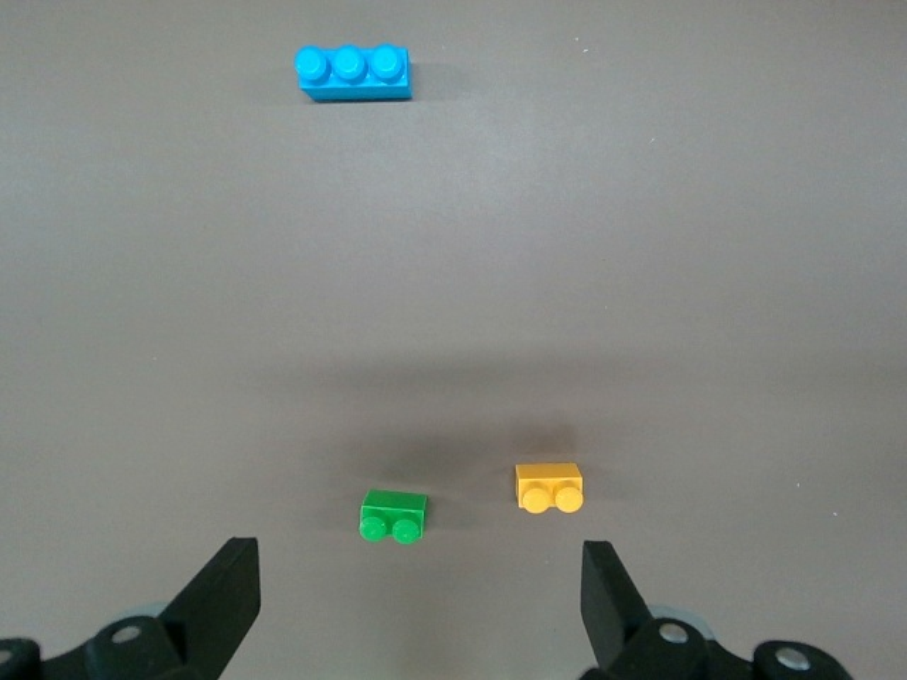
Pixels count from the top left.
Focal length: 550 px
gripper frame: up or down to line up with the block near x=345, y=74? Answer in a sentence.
In the tool frame, the vertical direction toward the block near x=345, y=74 is up.

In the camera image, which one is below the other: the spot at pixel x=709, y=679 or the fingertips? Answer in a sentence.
In the camera image, the spot at pixel x=709, y=679 is below the fingertips.

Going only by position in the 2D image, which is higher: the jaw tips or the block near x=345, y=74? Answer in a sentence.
The block near x=345, y=74 is higher in the 2D image.

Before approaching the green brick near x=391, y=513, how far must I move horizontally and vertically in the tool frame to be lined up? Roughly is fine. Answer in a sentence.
The in-plane displacement from the gripper axis to the green brick near x=391, y=513 amounts to 5 cm to the left and 13 cm down.

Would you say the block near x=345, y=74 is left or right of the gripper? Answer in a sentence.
In the photo, the block near x=345, y=74 is found to the left of the gripper.

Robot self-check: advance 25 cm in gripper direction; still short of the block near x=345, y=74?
Yes.

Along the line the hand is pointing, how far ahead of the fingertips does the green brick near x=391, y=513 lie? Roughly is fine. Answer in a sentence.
Along the tool axis, the green brick near x=391, y=513 sits beyond the tool tip by 36 cm.

